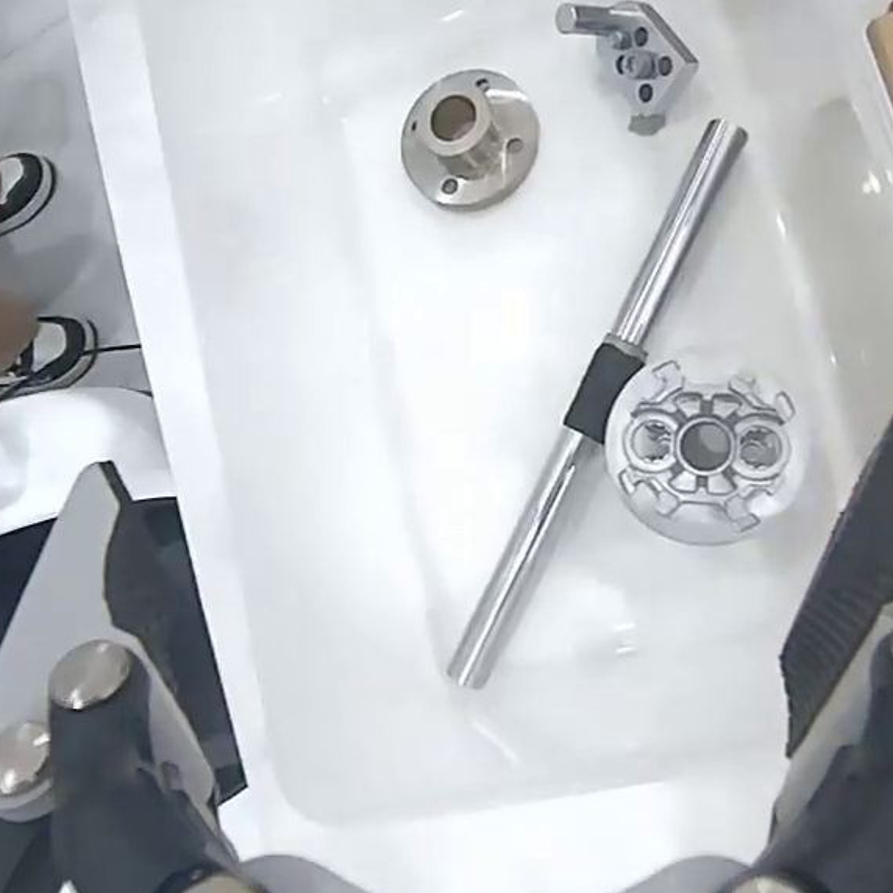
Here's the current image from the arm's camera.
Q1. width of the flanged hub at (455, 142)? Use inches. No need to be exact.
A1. About 2 in across.

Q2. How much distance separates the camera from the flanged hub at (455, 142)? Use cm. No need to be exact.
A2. It's about 29 cm away.

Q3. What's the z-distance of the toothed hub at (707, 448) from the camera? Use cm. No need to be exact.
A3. 23 cm.

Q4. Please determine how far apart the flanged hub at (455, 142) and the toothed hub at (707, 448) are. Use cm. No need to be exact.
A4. They're about 16 cm apart.

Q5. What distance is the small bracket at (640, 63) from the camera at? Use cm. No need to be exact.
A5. I'd say 28 cm.

